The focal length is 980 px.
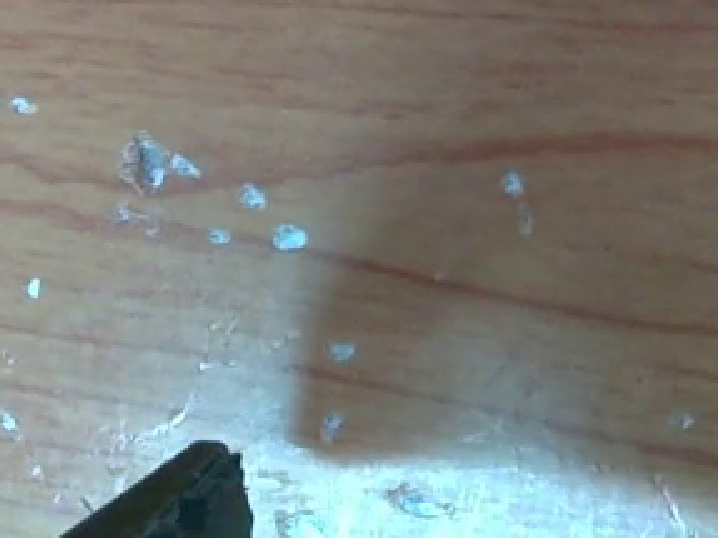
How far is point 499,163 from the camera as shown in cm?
9.3

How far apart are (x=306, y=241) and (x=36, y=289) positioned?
3.2cm

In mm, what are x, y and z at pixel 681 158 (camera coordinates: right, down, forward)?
(30, -10, 87)

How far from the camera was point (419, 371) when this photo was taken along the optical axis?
0.336 ft

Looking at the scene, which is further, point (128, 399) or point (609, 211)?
point (128, 399)

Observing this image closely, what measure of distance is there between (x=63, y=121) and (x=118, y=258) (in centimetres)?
1.6

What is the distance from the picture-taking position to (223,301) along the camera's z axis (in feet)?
0.351

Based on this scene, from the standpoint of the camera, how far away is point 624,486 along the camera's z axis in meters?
0.099

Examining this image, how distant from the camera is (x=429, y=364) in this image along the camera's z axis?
10.2 cm

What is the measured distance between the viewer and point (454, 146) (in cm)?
9.4

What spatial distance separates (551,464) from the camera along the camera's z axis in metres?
0.101

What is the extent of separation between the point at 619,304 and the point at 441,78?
2.8 centimetres

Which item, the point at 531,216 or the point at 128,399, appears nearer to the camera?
the point at 531,216

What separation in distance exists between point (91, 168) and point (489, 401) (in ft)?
0.157

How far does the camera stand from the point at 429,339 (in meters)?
0.101

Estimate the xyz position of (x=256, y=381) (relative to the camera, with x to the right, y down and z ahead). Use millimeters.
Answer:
(-10, 12, 109)

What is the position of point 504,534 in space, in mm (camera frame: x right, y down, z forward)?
(16, 28, 106)

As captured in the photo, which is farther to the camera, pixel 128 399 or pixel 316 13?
pixel 128 399

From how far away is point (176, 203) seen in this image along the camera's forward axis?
10.5 centimetres

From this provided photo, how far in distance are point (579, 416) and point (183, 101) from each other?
0.051 metres
